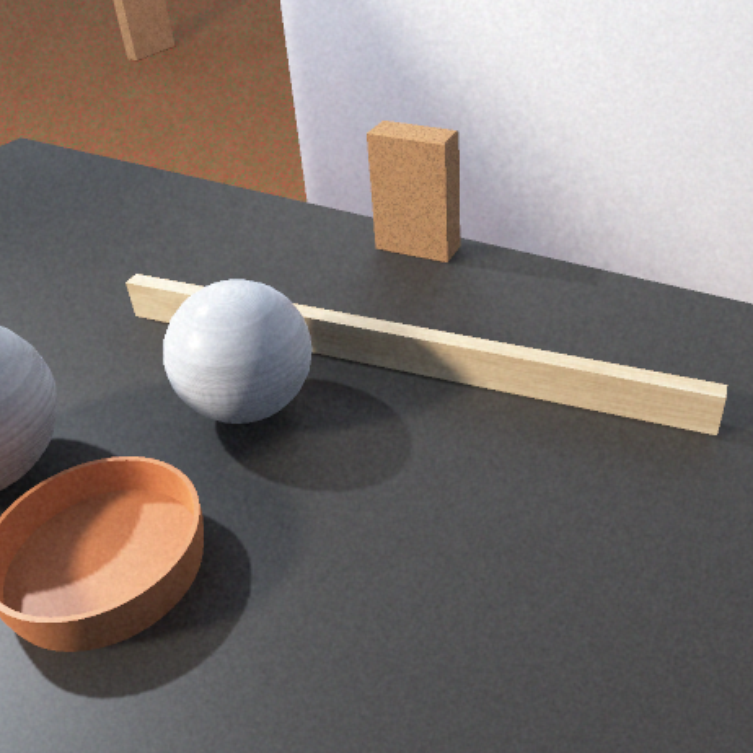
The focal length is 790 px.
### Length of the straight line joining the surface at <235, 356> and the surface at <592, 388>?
Roughly 14.1 centimeters.

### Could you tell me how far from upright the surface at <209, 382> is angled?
Roughly 13°.

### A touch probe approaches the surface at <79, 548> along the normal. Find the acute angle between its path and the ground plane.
Roughly 90°.

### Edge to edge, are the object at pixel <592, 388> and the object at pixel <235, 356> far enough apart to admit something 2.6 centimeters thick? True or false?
False.

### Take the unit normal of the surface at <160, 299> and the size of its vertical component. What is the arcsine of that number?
Roughly 1°.

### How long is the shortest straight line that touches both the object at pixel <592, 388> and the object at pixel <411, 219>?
Roughly 8.5 centimeters.

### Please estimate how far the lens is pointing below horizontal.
Roughly 39°.

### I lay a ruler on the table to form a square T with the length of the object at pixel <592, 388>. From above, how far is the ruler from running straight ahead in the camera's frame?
Roughly 23°.

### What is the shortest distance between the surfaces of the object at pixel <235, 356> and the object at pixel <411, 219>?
Roughly 10.9 centimeters.

